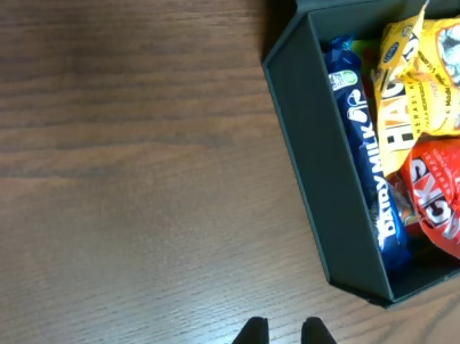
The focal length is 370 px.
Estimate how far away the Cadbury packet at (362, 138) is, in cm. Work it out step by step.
True size ≈ 17.0 cm
Opposite edges: (336, 38), (396, 268)
Size in pixels = √((396 − 336)² + (268 − 38)²) = 238 px
Distance from the camera = focal length × true size ÷ size in pixels = 370 × 17.0 ÷ 238 = 26.4 cm
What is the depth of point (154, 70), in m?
0.257
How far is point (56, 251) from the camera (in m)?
0.236
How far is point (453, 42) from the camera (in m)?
0.262
